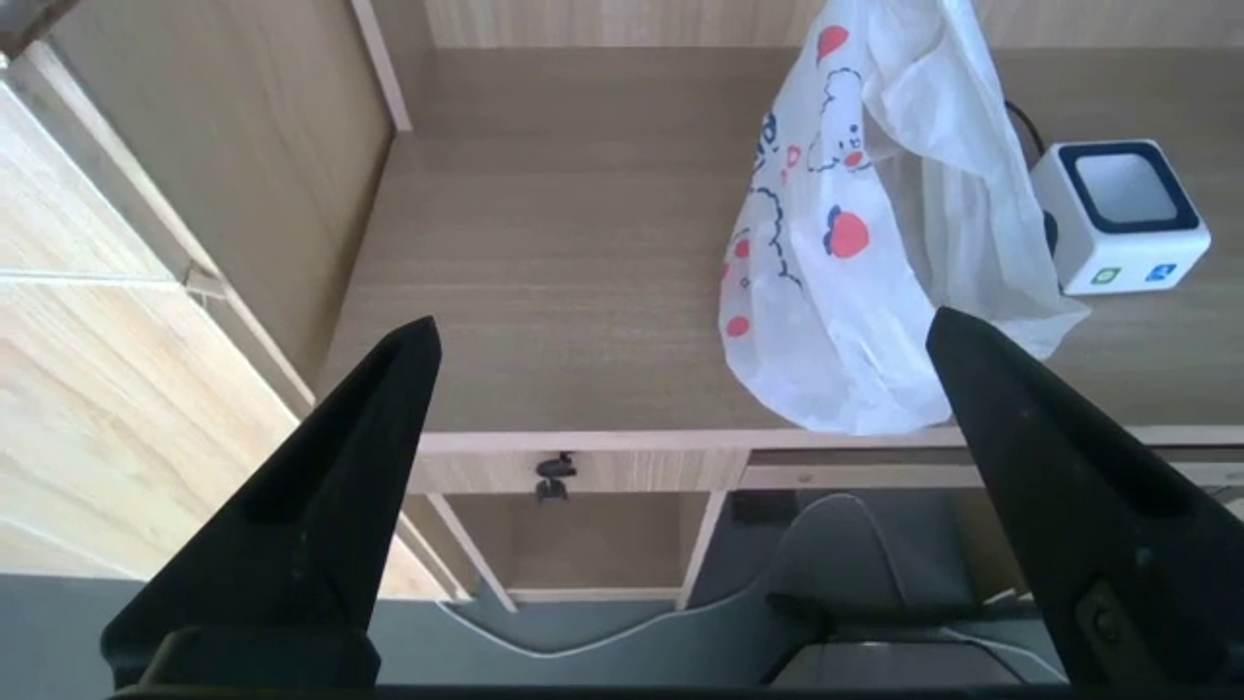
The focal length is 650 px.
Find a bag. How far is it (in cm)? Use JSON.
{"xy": [891, 224], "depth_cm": 36.2}
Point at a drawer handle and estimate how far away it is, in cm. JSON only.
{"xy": [554, 469], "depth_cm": 48.6}
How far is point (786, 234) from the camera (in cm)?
43.4
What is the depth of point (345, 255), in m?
0.557
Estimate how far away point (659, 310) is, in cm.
50.9
